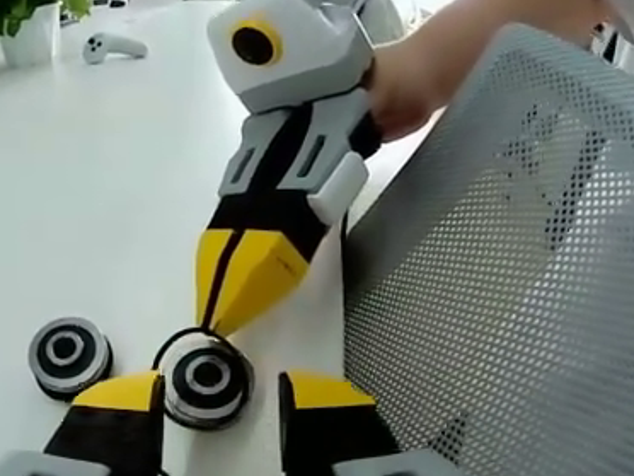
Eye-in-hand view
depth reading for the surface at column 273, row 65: 17.0 cm.
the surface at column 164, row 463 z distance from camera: 12.7 cm.
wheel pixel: column 210, row 381
